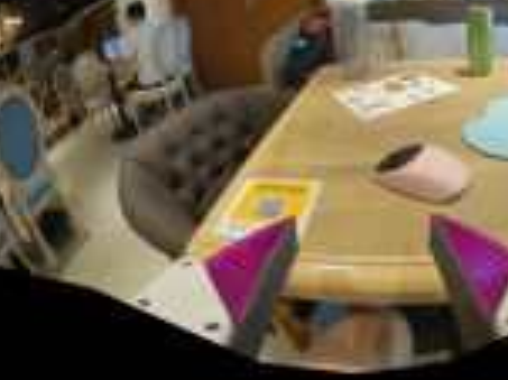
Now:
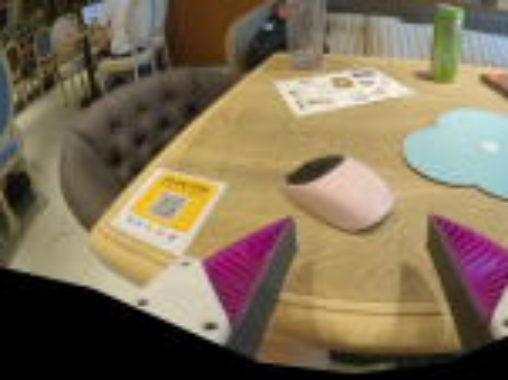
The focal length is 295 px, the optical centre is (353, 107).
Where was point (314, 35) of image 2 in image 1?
[361, 46]
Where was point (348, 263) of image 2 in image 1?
hidden
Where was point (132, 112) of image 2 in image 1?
[188, 136]
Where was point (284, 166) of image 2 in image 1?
[367, 161]
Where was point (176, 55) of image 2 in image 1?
[206, 81]
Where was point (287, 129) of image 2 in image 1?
[359, 131]
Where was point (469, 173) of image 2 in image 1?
out of view
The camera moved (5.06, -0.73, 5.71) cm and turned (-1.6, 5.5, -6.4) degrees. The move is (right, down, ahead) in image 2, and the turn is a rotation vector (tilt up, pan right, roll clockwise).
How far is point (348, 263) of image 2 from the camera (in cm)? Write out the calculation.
In image 1: hidden, so can't triangulate
Depth by eye ≈ 19.8 cm
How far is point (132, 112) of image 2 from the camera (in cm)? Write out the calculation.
In image 1: (188, 136)
Lens distortion: too large to triangulate
Depth by eye ≈ 57.7 cm
